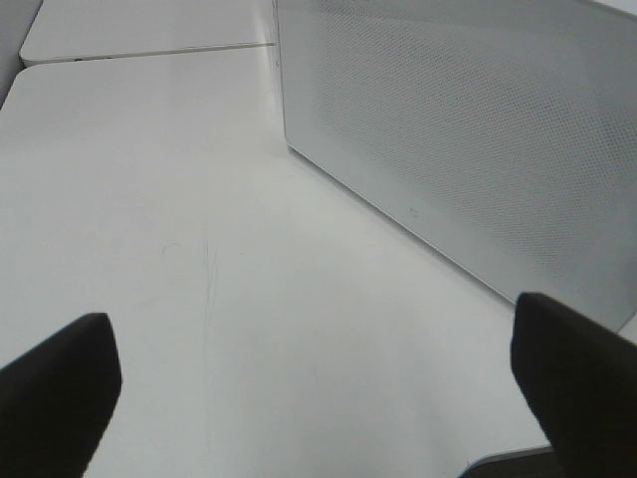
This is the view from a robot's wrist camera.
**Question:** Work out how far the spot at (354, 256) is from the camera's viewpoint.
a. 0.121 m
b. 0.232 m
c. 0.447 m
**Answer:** c. 0.447 m

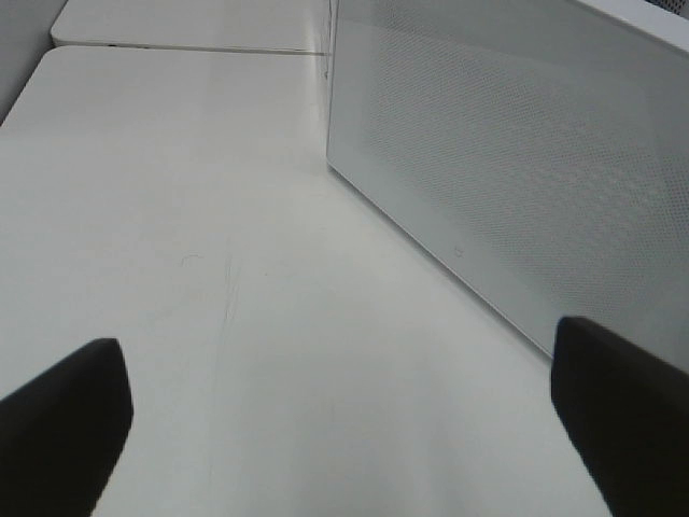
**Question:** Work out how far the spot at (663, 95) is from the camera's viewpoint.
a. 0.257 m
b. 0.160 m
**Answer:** a. 0.257 m

